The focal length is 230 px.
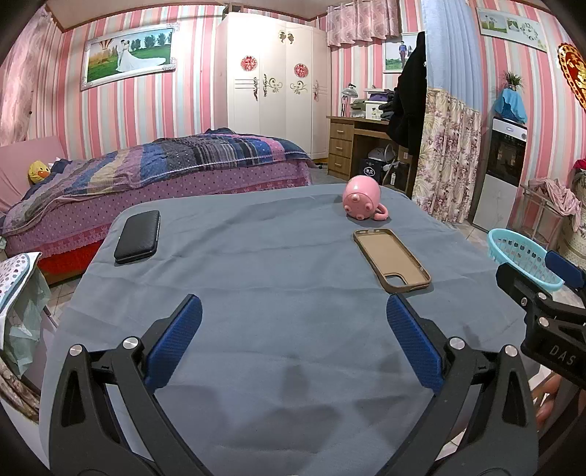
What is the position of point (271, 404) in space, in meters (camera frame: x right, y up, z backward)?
(-0.017, -0.138, -0.143)

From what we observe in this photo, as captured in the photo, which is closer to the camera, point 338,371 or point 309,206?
point 338,371

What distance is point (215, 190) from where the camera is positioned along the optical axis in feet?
3.81

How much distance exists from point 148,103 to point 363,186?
300.0 cm

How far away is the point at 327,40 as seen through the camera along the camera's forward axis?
2378 millimetres

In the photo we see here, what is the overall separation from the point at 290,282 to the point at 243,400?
156 mm

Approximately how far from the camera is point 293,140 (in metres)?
2.86

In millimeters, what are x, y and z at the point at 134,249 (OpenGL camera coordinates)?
(-256, -27, -300)

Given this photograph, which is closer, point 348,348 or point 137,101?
point 348,348

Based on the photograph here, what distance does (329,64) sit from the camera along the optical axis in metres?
2.62

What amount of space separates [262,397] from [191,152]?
1.23m

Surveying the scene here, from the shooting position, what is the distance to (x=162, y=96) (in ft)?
7.03

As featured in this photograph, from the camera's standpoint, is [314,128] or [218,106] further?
[314,128]

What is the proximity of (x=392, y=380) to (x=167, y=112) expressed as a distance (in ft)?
10.53

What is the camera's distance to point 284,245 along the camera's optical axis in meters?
0.35

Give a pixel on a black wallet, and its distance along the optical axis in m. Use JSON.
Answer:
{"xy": [138, 236], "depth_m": 0.332}

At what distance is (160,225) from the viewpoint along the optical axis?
393 mm

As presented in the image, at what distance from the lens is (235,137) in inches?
55.37
